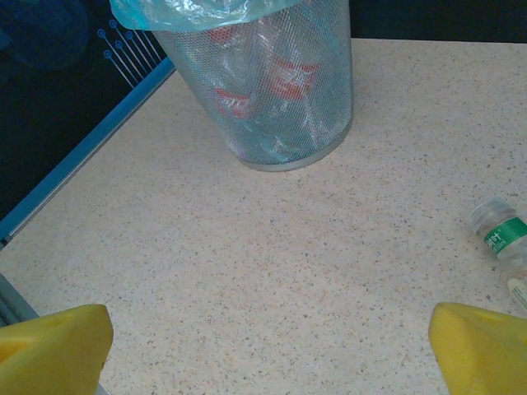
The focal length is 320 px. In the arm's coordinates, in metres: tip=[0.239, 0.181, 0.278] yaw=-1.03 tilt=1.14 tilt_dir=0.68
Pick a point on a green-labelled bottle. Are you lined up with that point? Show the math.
Green-labelled bottle: pixel (498, 233)
Where the gripper would land if lowered vertically: below the picture
Gap right in the picture ≈ 0.160 m
Gap up in the picture ≈ 0.131 m
Picture right, in the arm's axes = (cos(yaw), sin(yaw)) = (cos(-1.03), sin(-1.03)) = (0.515, -0.857)
Picture up, in the arm's axes = (-sin(yaw), cos(yaw)) = (0.857, 0.515)
Move = gap right × picture right + gap up × picture up = 0.160 × (0.515, -0.857) + 0.131 × (0.857, 0.515) = (0.195, -0.070) m
Goal = tip + move = (0.239, 0.181) + (0.195, -0.070) = (0.434, 0.111) m
Distance to move = √(0.195² + (-0.070)²) = 0.207 m
Lined up (within 0.02 m)? 0.207 ≥ 0.02, so no
